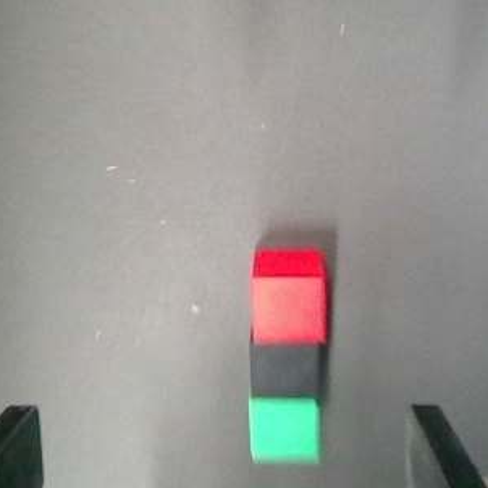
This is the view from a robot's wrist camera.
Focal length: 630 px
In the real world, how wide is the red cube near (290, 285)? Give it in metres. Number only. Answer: 0.033
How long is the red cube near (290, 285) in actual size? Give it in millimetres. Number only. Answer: 47
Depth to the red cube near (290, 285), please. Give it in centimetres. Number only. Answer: 28.5
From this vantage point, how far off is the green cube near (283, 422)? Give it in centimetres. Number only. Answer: 30.7
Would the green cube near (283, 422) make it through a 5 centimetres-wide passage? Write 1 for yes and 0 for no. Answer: 1
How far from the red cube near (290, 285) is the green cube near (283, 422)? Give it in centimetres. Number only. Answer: 7.4
